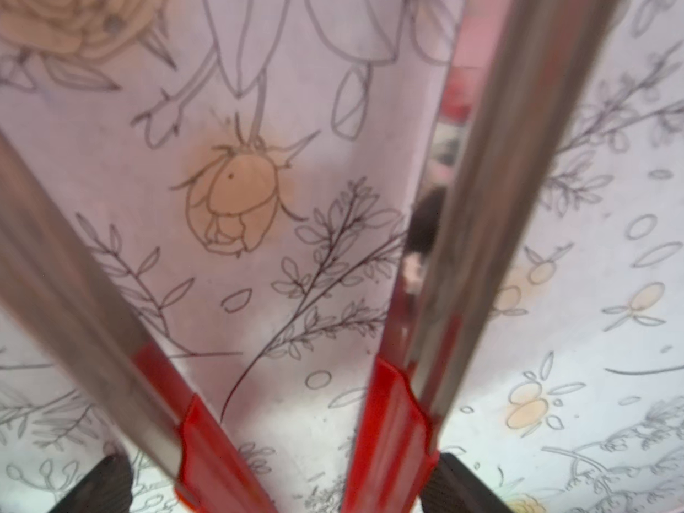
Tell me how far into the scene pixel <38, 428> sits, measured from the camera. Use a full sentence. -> Pixel <38, 428> is at a depth of 0.071 metres.
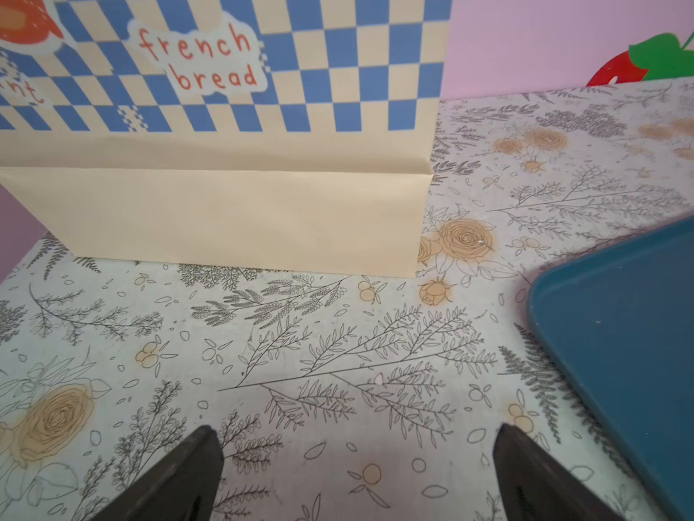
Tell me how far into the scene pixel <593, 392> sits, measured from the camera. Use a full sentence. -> Pixel <593, 392> is at a depth of 0.130 metres.
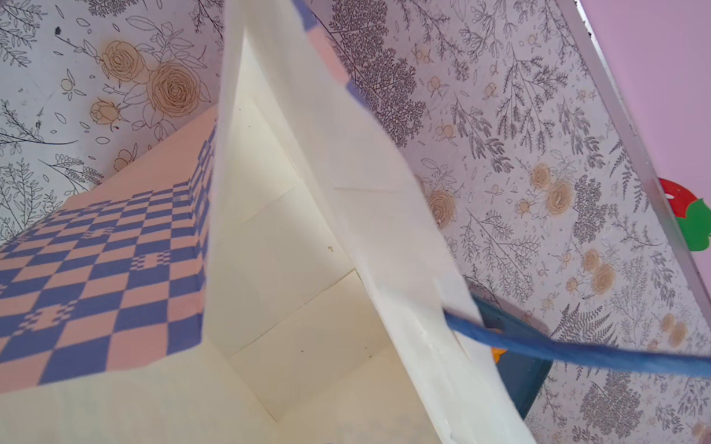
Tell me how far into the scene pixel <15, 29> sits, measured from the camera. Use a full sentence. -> Pixel <15, 29> is at a depth of 0.261 metres.
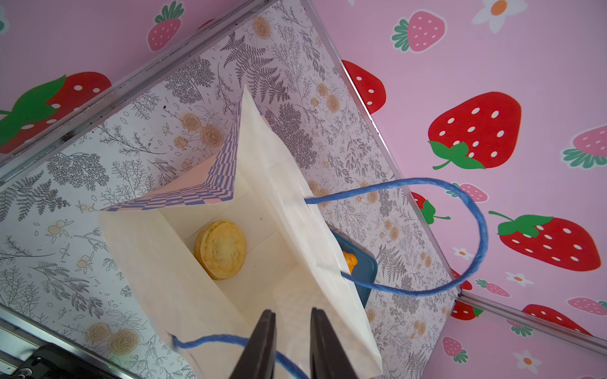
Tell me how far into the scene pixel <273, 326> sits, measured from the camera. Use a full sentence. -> Pixel <273, 326> is at a depth of 0.086 metres.
